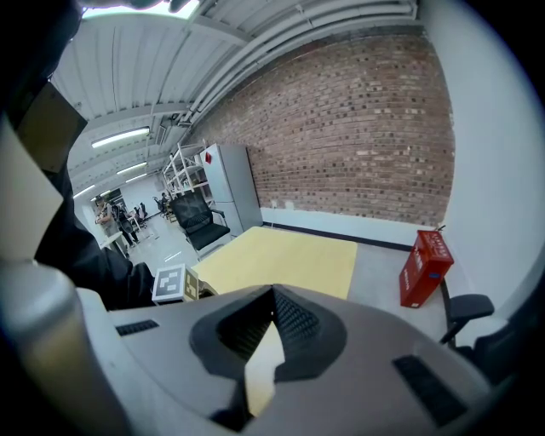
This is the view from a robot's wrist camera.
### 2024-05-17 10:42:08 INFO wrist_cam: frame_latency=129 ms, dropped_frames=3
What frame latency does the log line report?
The log line reports a frame latency of 129 ms.

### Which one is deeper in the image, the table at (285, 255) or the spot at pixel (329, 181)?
spot at pixel (329, 181)

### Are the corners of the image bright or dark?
The corners are dark, with black areas around the rounded view.

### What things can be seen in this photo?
Gripper jaws, a yellow tabletop, a brick wall, a red box, black chairs, a grey cabinet, shelves, ceiling lights, people and a cube with black-and-white markers.

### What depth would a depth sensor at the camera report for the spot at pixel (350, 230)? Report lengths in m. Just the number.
1.53

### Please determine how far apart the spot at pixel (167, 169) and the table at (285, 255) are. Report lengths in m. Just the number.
4.25

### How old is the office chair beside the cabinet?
The photo doesn't show how old the chair is, so I can't tell.

